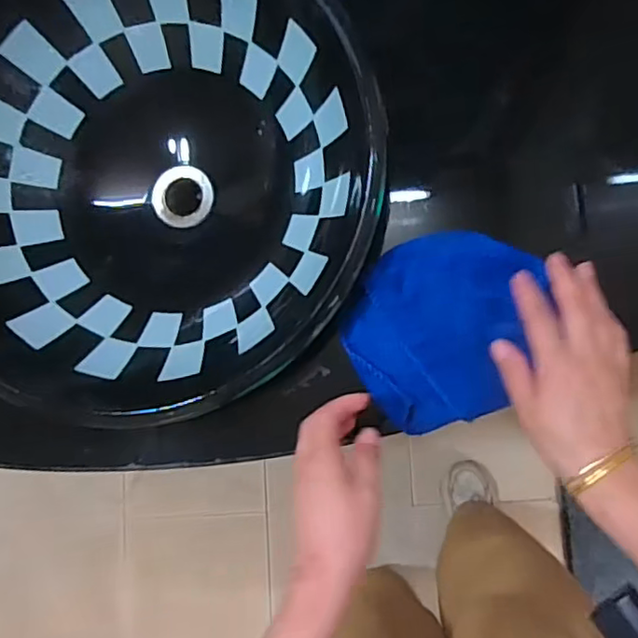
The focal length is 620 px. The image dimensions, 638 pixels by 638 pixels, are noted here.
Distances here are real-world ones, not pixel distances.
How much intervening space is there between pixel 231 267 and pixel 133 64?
0.694 ft

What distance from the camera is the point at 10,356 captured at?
0.529 metres

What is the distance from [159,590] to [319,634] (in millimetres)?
1042

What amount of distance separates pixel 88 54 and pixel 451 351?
0.432m

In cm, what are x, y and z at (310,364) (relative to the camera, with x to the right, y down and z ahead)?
(-0.6, 3.9, 53.7)

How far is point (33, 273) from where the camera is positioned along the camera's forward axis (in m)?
0.584

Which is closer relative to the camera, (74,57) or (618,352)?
(618,352)

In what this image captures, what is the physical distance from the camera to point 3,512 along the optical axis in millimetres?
1324

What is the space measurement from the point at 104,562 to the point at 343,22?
116.9 centimetres

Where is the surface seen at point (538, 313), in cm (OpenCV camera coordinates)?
(14.6, -0.3, 39.6)

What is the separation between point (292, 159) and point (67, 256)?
23.5cm

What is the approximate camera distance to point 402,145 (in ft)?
4.719

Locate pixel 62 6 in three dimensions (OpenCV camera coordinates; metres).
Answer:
(-0.224, -0.277, 0.560)

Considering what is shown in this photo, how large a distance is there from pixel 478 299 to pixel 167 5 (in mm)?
382

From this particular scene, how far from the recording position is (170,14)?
567 mm

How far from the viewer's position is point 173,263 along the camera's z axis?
608 millimetres

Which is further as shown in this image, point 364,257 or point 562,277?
point 364,257

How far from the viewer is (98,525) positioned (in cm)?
128.4

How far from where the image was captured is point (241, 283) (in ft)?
1.896

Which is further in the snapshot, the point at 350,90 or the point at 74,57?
the point at 74,57

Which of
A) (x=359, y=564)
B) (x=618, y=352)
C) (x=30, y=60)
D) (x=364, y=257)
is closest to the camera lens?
(x=359, y=564)

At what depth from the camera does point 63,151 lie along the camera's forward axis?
1.993ft

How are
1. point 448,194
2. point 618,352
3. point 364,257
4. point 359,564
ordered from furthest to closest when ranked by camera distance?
point 448,194, point 364,257, point 618,352, point 359,564
